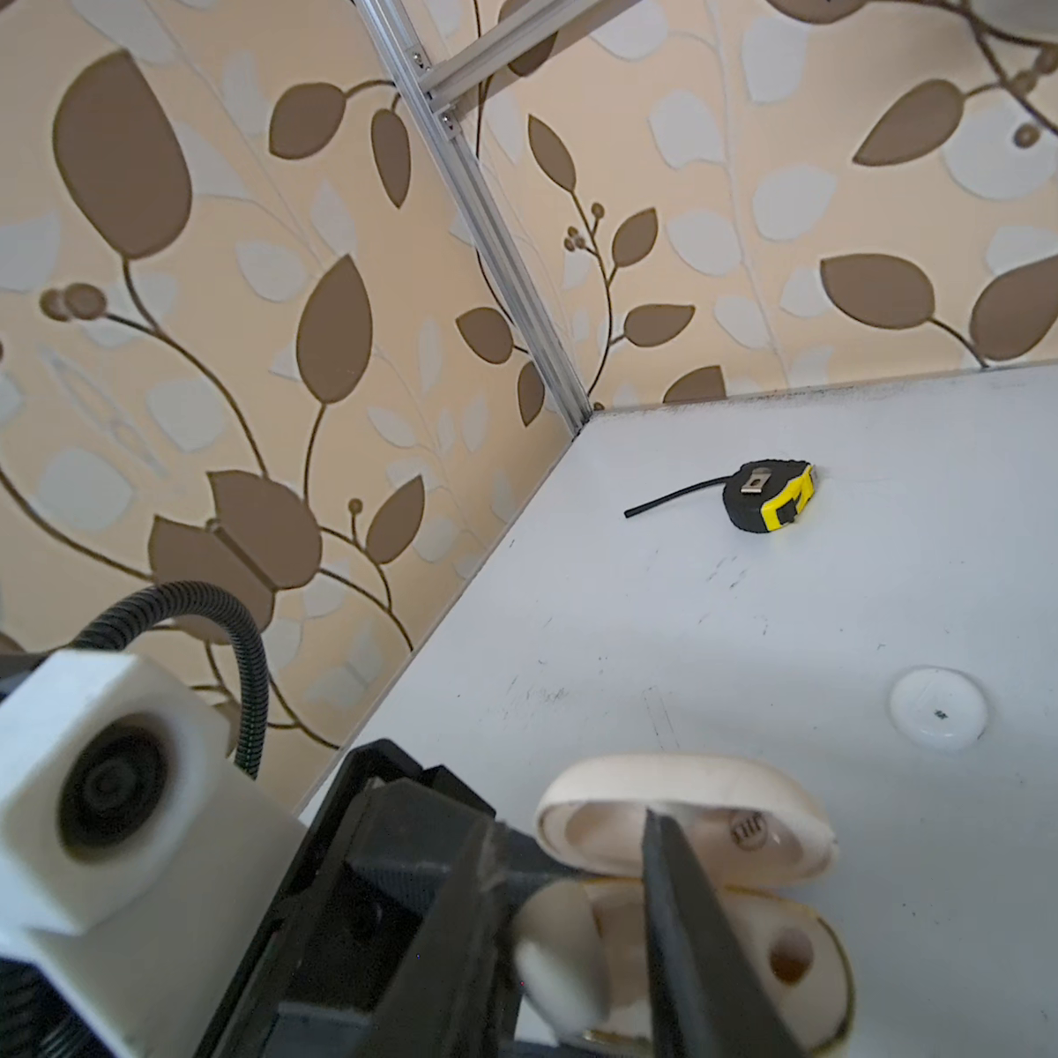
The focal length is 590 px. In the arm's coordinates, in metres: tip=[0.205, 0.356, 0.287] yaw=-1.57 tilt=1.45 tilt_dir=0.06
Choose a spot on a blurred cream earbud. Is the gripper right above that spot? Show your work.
Blurred cream earbud: at (555, 953)
Where the gripper would land: below the image
Offset right in the image ≈ -0.008 m
Offset up in the image ≈ -0.008 m, ignoring height (the point only appears above the landing spot because of the viewpoint)
Image right, in the arm's axes = (cos(yaw), sin(yaw)) = (cos(-1.57), sin(-1.57)) = (0.001, -1.000)
Image up, in the arm's axes = (-sin(yaw), cos(yaw)) = (1.000, 0.001)
Move = offset right × image right + offset up × image up = -0.008 × (0.001, -1.000) + (-0.008) × (1.000, 0.001) = (-0.008, 0.008) m
New position = tip + move = (0.205, 0.356) + (-0.008, 0.008) = (0.197, 0.364) m
Distance to move = √((-0.008)² + 0.008²) = 0.011 m
Lined up (within 0.02 m)? 0.011 < 0.02, so yes
